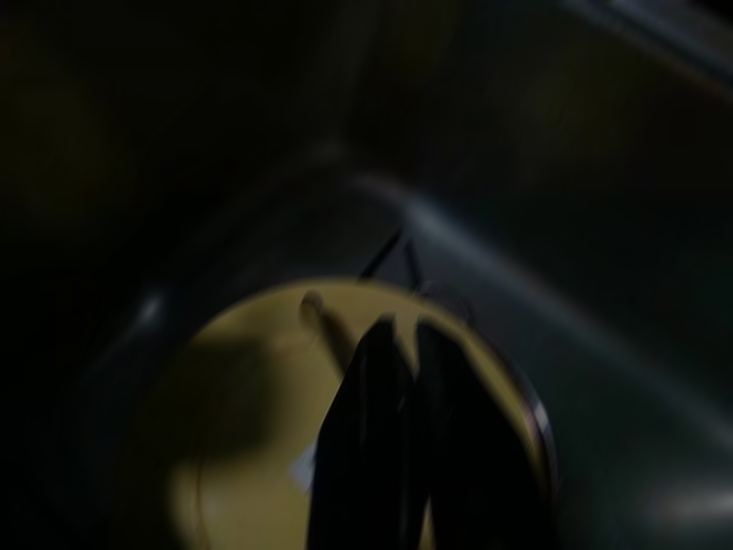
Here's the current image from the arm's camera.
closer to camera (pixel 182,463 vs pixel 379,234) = Pixel 182,463
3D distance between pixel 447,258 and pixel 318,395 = 17 centimetres
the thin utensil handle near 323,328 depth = 25 centimetres
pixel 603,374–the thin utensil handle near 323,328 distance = 22 centimetres
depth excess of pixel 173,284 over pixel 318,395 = 7 centimetres
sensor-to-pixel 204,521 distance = 22 centimetres
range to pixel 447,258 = 36 centimetres
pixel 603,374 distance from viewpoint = 34 centimetres
